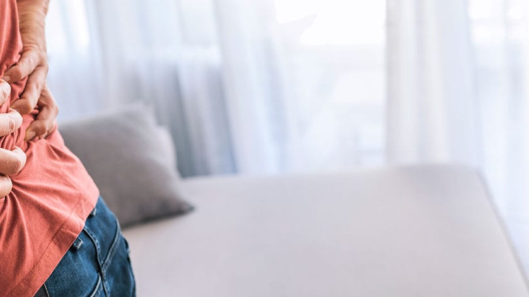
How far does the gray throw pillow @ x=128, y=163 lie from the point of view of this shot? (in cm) I'd say 315 cm.
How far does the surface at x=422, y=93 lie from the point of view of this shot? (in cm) I'd say 338 cm.
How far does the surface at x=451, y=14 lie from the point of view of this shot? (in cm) I'd say 324 cm.
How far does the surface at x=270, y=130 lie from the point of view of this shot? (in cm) I'd say 375 cm.
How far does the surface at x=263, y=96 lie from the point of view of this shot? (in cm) I'd say 369 cm.
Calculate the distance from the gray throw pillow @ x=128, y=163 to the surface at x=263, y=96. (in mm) Straight line: 748 mm.
